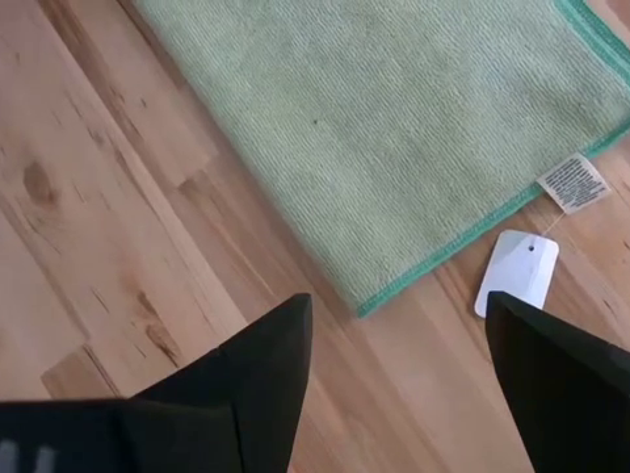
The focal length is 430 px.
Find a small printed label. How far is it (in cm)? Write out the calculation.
Pixel: (572, 181)
Edges: (552, 200), (596, 169)
Size in the image = sqrt((596 - 552)^2 + (200 - 169)^2) = 54 px
True size: about 2.9 cm
Depth = focal length * true size / size in the image = 430 * 2.9 / 54 = 23.1 cm
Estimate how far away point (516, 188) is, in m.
0.234
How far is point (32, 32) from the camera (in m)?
0.274
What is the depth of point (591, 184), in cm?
22.9
